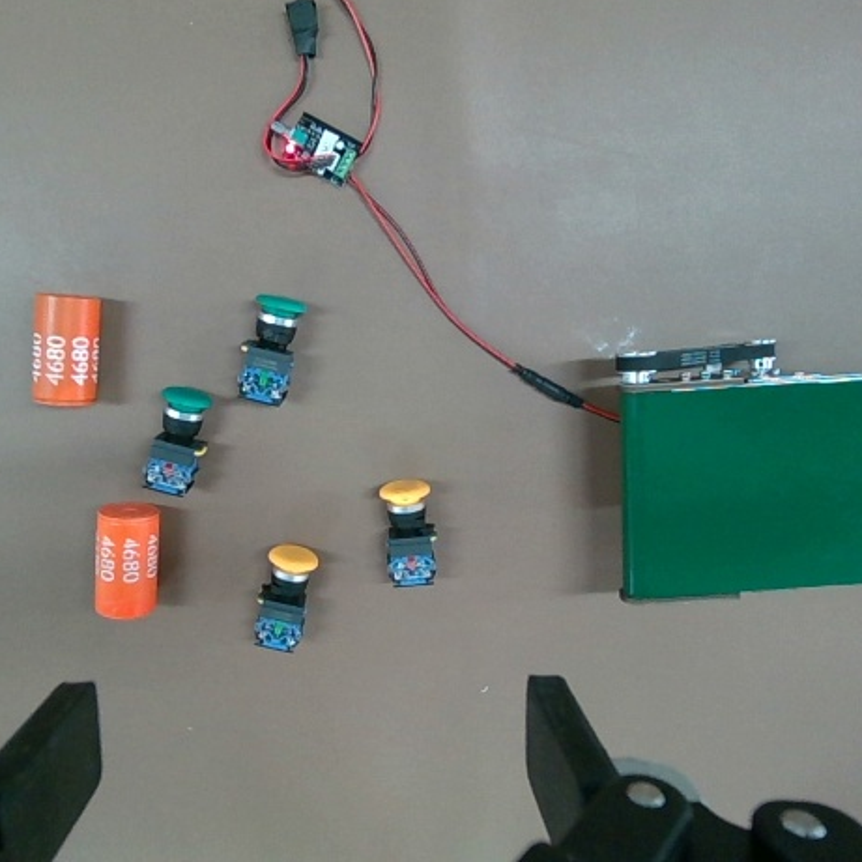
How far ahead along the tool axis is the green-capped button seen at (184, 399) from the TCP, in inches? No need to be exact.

15 inches

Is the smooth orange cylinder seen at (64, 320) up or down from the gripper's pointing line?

up

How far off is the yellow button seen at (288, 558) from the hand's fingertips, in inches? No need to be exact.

16 inches

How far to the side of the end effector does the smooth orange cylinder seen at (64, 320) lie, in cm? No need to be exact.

20 centimeters left

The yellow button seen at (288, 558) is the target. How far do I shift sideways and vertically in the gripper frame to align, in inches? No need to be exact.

2 inches left, 3 inches down

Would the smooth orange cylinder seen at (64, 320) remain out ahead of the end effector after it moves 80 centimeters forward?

nope

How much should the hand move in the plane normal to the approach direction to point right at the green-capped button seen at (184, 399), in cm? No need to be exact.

12 centimeters left, 5 centimeters up

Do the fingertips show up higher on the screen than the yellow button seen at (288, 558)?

nope

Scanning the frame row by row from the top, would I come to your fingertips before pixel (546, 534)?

nope

